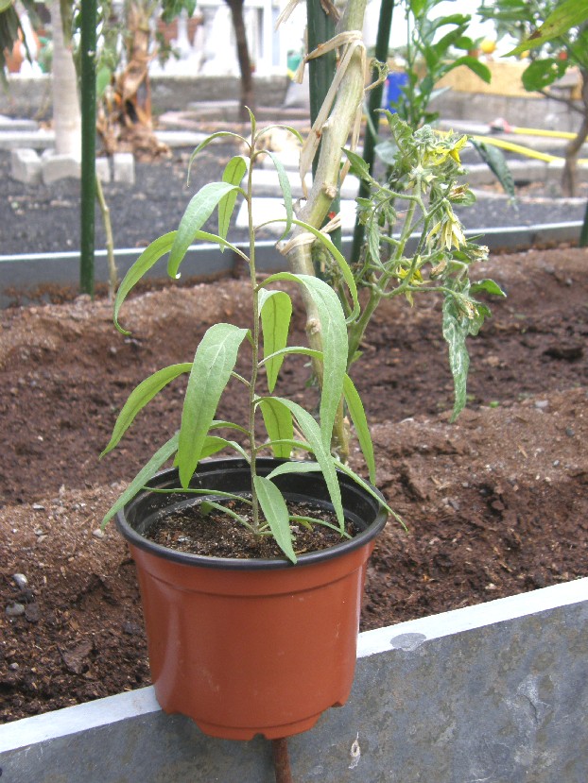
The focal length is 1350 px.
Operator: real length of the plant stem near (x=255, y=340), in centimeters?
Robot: 25 centimetres.
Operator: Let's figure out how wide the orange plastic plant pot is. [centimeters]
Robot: 17 centimetres.
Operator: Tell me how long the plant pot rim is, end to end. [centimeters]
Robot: 16 centimetres.
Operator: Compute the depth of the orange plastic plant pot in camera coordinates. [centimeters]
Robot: 80 centimetres.
